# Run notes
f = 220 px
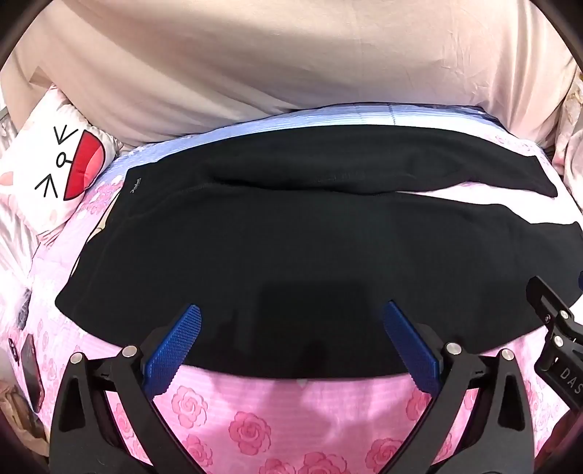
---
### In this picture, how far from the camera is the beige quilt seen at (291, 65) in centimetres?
28.1 cm

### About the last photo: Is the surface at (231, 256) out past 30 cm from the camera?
no

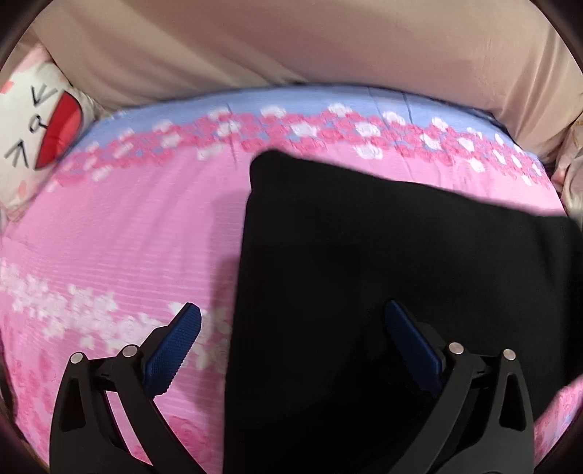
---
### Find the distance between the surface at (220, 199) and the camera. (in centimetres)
20.5 cm

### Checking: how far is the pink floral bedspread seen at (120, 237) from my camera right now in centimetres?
18.2 cm

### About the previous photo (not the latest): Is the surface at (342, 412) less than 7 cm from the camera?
no

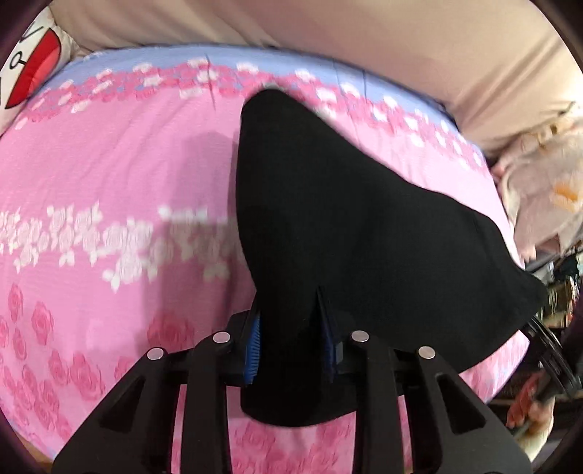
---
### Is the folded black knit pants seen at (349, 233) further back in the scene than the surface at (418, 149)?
no

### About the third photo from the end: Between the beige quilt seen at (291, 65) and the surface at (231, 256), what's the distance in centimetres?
30.6 cm

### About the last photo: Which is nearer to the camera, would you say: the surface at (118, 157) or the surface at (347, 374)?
the surface at (347, 374)

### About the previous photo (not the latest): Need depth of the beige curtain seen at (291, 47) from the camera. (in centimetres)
24.6 cm

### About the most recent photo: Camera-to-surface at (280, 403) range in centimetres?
10.7 cm

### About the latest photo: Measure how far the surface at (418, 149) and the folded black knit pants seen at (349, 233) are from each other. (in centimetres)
29.9 cm

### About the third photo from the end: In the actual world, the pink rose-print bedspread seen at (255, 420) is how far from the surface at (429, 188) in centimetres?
29.9 cm

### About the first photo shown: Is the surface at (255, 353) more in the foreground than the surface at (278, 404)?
no

